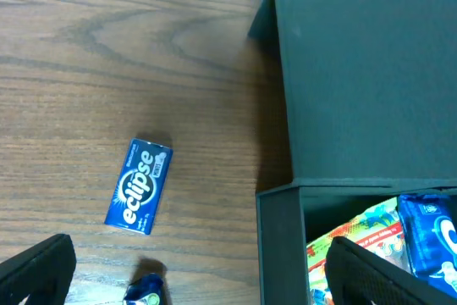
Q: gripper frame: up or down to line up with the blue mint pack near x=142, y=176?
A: down
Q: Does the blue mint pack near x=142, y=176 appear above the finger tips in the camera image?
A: yes
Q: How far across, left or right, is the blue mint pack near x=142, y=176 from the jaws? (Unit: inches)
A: 1.9 inches left
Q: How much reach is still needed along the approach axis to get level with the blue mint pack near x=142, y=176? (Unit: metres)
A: 0.132 metres
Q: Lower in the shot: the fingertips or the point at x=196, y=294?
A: the point at x=196, y=294
